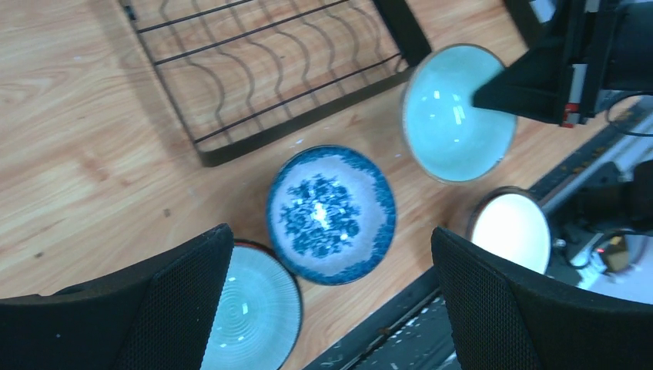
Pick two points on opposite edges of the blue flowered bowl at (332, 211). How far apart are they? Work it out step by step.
True size ~ 11.9 cm
Edges: (331, 146), (331, 284)
Apparent size = 284 - 146 = 138 px
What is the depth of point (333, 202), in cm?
33.1
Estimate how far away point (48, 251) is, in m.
0.30
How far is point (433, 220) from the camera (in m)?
0.42
